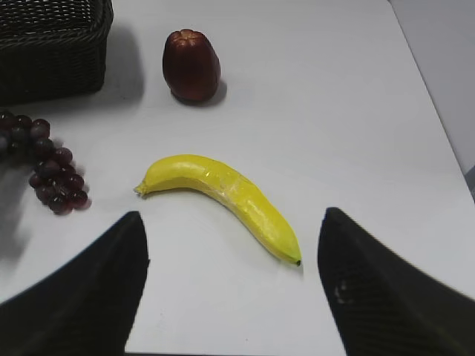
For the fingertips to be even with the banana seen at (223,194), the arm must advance 22 cm.
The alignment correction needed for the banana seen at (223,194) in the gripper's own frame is 1 cm left and 10 cm down.
